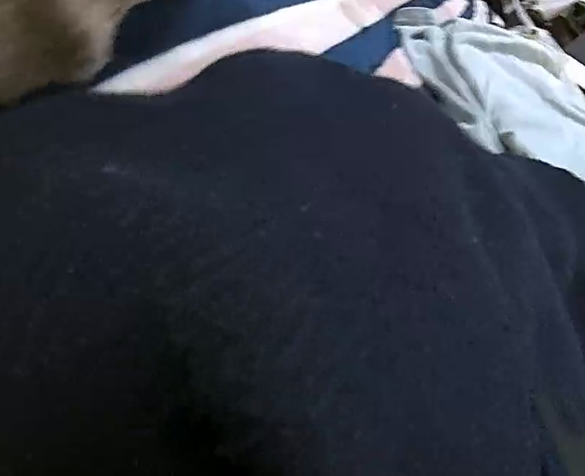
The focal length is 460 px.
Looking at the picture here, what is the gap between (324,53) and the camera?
273mm

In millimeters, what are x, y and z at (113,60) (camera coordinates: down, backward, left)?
(-67, -156, 72)

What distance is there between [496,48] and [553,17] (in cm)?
152.5

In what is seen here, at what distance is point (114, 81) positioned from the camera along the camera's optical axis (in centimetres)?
15.1

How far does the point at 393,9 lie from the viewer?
446mm

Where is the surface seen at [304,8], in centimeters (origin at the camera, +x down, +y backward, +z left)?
(-16.0, -29.3, 0.0)

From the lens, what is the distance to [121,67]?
157 mm

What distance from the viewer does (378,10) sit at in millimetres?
409

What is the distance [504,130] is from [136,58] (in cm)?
25.1

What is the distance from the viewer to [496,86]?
13.15 inches

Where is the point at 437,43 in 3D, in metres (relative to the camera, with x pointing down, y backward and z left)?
(-0.186, -0.388, -0.126)

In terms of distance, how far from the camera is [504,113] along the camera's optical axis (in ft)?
1.013

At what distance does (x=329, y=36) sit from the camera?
0.960 feet

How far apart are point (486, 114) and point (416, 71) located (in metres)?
0.086

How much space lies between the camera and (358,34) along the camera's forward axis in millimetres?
331
